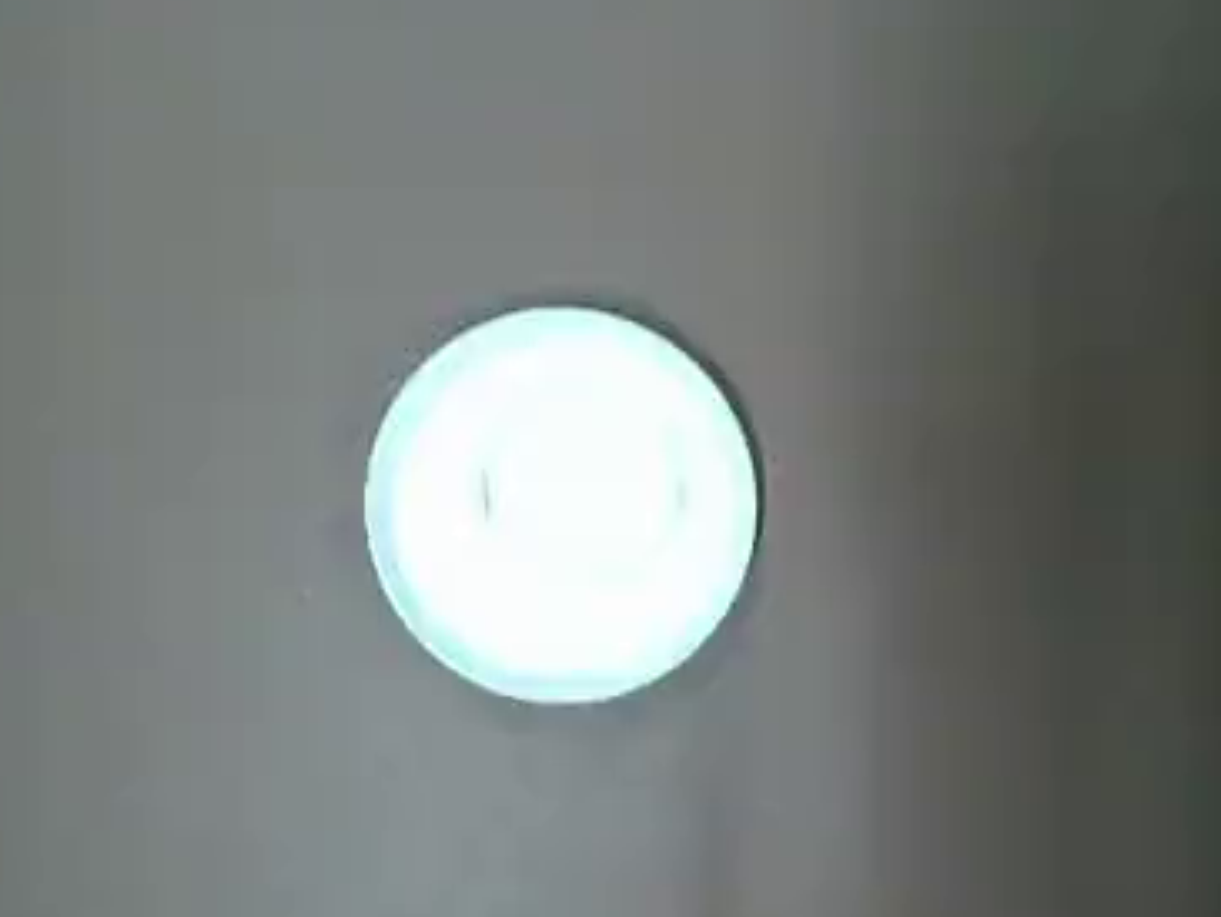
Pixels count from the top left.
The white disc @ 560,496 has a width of 188 millimeters.
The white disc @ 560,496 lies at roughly 629 millimeters from the camera.
